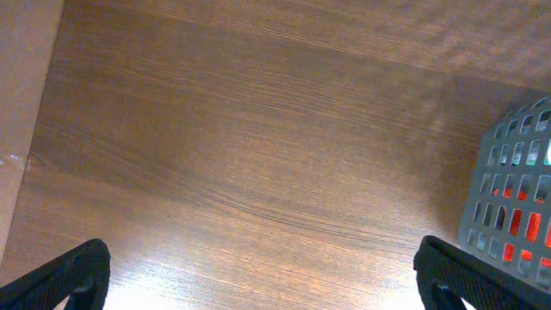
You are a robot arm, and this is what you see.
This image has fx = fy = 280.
camera depth of point <405, 60>: 41 centimeters
point <405, 181> / point <442, 270> distance: 35 centimeters
range to point <442, 270>: 8 centimeters
camera range to point <291, 79>: 42 centimeters
depth at point <245, 244>: 42 centimeters
range point <245, 244> to point <204, 245>: 6 centimeters
